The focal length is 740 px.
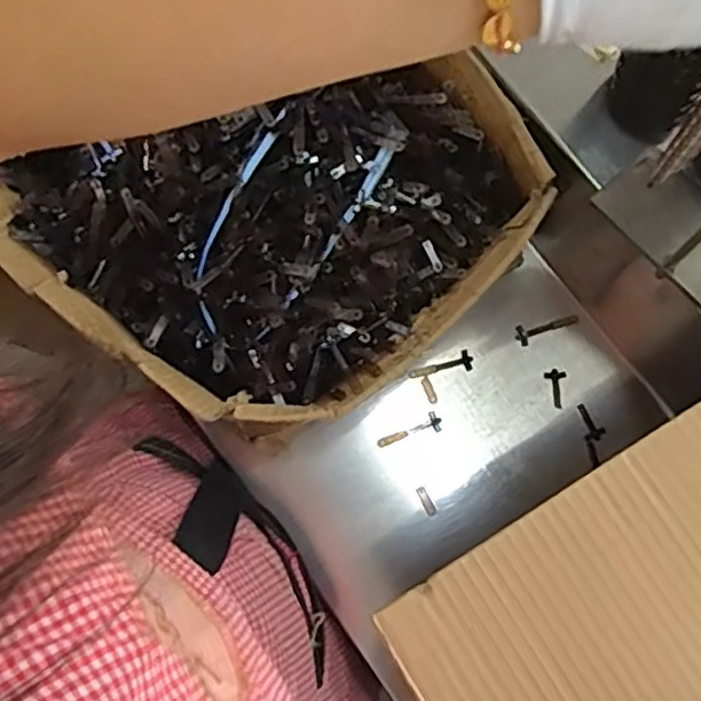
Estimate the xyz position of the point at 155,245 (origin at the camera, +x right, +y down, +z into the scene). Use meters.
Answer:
(-0.129, -0.069, 0.491)

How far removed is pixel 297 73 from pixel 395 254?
0.271 metres

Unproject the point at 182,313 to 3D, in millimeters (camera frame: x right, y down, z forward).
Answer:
(-112, -25, 493)

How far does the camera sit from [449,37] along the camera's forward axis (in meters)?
0.212

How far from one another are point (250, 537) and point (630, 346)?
337 mm

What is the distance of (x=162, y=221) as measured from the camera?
1.607 ft

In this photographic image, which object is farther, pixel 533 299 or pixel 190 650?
pixel 533 299

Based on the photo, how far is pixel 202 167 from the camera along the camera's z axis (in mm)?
495

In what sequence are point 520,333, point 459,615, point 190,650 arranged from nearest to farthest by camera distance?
point 190,650, point 459,615, point 520,333

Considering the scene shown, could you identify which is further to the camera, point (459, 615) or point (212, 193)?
point (212, 193)

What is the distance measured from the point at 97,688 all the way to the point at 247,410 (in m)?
0.246

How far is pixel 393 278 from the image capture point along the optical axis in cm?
50.0

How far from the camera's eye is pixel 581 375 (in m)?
0.585

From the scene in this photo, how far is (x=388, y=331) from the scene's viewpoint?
0.491m

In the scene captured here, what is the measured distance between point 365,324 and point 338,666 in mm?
243

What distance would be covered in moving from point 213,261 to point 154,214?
0.164 ft

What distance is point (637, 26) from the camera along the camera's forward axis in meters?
0.199

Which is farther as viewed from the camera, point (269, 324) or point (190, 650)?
point (269, 324)

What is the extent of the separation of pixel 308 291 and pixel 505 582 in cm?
21.7

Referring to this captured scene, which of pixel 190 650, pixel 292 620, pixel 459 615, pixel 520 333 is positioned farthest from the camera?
pixel 520 333

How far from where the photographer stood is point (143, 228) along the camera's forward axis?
19.25 inches

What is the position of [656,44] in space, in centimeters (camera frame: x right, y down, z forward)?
(8.5, -8.5, 20.6)

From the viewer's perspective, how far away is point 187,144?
499 mm
